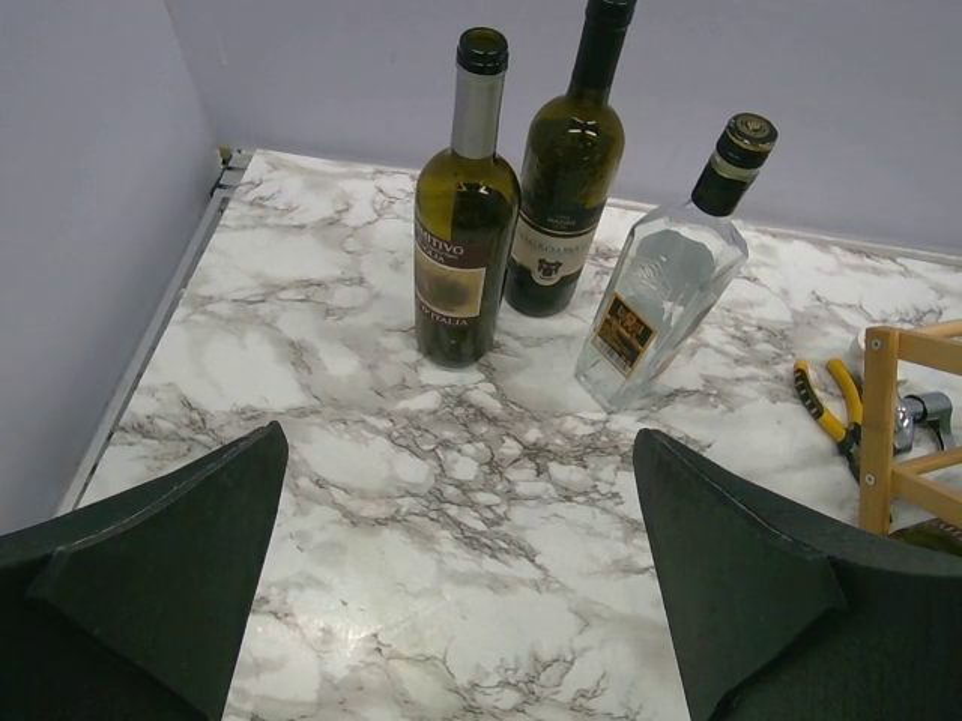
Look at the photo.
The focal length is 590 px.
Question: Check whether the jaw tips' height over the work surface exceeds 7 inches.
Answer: yes

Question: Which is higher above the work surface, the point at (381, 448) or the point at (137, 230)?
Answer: the point at (137, 230)

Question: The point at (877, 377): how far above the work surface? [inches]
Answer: 5.6 inches

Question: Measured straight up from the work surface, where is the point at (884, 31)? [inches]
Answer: 8.7 inches

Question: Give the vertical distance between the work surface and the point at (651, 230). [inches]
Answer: 7.7 inches

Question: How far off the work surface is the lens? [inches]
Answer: 18.6 inches

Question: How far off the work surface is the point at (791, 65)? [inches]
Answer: 7.1 inches

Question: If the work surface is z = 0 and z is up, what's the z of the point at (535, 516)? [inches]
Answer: 0.0 inches

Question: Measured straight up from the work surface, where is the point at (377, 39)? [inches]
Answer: 5.5 inches

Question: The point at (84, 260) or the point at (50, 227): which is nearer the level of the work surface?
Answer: the point at (84, 260)

